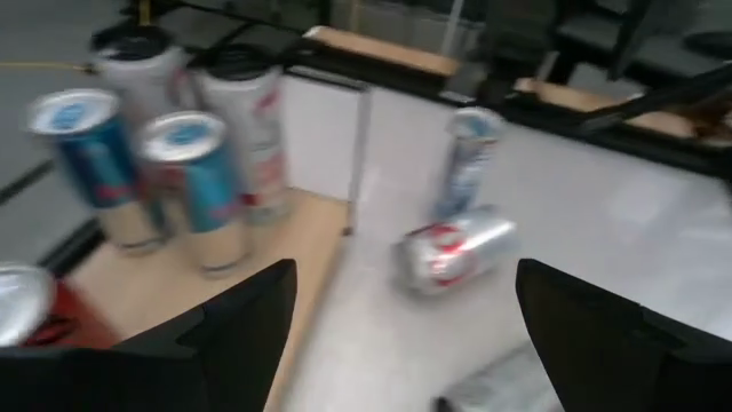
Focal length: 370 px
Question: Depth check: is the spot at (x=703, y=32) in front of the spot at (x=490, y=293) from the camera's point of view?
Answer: No

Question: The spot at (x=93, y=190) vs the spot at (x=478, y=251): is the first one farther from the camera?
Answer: No

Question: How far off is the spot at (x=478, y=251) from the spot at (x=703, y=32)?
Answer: 827 mm

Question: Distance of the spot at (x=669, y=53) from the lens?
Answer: 733 mm

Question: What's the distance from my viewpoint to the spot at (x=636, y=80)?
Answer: 756 mm

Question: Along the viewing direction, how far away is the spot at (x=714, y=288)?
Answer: 423 mm

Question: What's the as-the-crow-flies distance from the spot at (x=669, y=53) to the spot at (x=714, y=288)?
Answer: 549 mm

